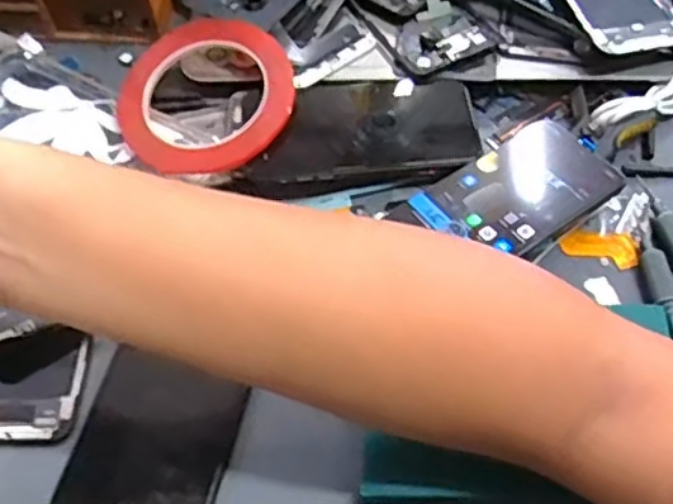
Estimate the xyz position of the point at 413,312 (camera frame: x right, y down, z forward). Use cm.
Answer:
(3.2, 2.4, 30.9)

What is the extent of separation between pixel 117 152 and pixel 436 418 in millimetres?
288

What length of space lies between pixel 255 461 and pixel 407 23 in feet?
1.040

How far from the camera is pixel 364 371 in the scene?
312 mm

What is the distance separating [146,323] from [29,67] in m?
0.302

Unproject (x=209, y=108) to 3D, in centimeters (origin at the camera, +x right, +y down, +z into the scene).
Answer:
(-8.3, -9.7, 53.2)

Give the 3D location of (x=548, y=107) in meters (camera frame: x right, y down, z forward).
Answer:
(0.147, -0.101, 0.522)

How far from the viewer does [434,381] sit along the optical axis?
1.025 feet

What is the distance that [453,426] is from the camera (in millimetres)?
316

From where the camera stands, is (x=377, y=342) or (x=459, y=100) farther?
(x=459, y=100)

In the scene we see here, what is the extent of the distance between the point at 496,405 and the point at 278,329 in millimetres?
93

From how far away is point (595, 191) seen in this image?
17.53 inches

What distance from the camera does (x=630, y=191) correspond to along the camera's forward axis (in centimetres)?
47.9

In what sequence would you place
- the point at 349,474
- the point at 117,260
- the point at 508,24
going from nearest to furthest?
the point at 117,260 < the point at 349,474 < the point at 508,24

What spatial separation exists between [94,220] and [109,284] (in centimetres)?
2.5

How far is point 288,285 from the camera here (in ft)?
1.012

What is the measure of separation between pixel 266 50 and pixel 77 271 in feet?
0.825

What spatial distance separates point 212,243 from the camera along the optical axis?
0.306m

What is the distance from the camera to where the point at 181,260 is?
1.001ft

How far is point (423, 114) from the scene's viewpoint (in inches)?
19.42

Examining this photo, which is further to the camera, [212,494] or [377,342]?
[212,494]

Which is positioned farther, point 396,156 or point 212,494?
point 396,156

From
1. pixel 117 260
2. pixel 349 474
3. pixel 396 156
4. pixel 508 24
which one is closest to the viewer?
pixel 117 260
